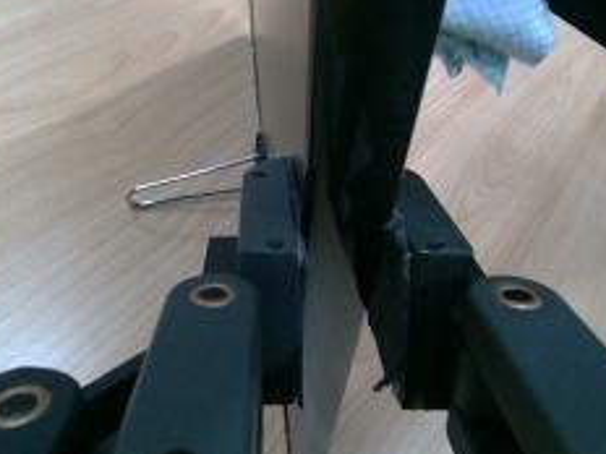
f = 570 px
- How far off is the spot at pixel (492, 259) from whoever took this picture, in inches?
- 14.0 inches
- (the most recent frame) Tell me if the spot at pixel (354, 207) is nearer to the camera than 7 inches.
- yes
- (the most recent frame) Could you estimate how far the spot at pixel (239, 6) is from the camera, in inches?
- 16.3 inches
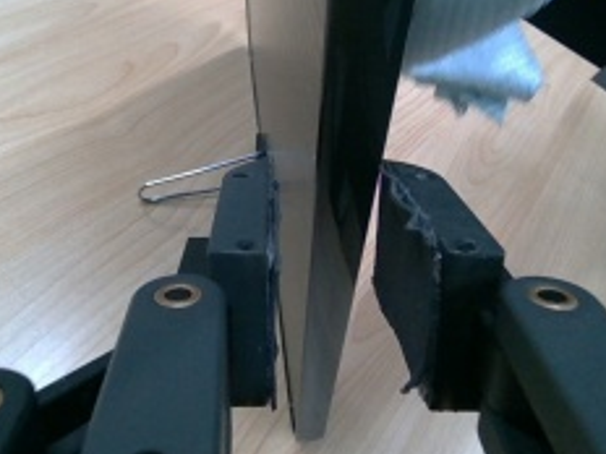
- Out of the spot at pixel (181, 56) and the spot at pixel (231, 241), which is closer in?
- the spot at pixel (231, 241)
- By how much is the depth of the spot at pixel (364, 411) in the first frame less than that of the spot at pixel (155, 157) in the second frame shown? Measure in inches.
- 2.4 inches
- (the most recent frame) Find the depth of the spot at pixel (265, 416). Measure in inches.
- 10.3 inches
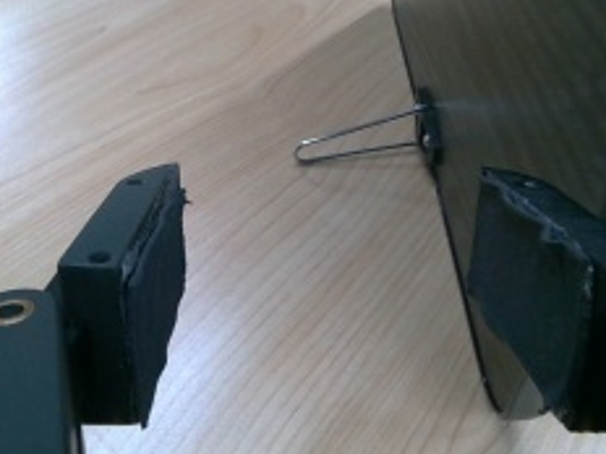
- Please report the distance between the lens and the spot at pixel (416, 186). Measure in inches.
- 11.7 inches
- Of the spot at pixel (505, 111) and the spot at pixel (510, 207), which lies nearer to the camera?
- the spot at pixel (510, 207)
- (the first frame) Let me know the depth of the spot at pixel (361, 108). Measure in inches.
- 2.7 inches
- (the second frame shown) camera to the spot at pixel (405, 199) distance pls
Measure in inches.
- 3.7 inches
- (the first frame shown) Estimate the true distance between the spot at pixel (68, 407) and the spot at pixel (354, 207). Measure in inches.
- 1.7 inches
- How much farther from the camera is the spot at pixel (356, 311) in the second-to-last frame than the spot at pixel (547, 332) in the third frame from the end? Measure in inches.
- 9.8 inches
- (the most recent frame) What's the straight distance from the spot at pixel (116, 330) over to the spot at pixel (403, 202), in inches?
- 9.0 inches
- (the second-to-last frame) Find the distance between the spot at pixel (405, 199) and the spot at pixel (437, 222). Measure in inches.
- 0.4 inches
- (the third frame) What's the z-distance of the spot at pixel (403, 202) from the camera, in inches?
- 11.4 inches
